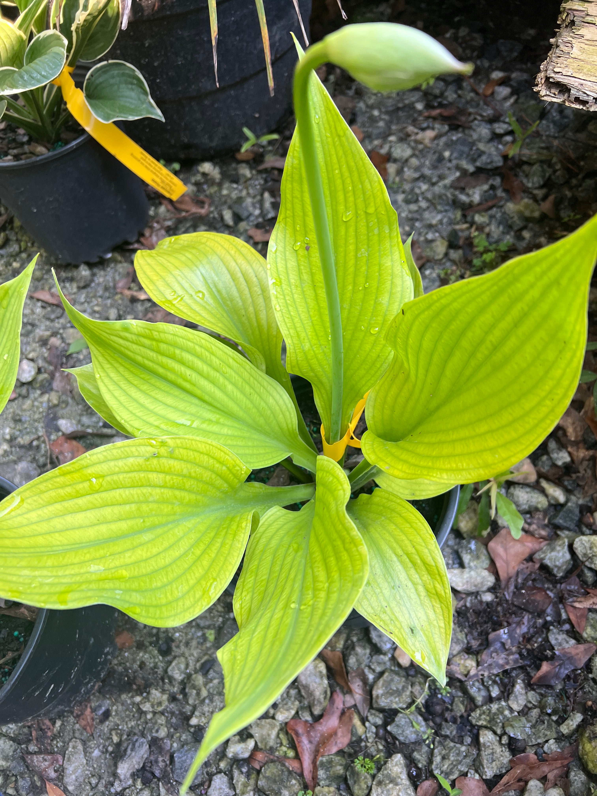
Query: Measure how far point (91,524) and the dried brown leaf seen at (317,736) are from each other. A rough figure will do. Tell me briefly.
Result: I'd say 29 cm.
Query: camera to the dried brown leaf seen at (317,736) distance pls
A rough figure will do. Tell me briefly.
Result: About 55 cm from the camera.
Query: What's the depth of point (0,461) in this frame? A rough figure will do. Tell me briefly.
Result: I'd say 68 cm.
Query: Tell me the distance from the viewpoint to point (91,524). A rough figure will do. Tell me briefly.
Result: Estimated at 38 cm.
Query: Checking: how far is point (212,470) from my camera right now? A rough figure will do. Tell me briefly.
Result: It's 41 cm away.
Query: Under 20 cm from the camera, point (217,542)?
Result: Nope.
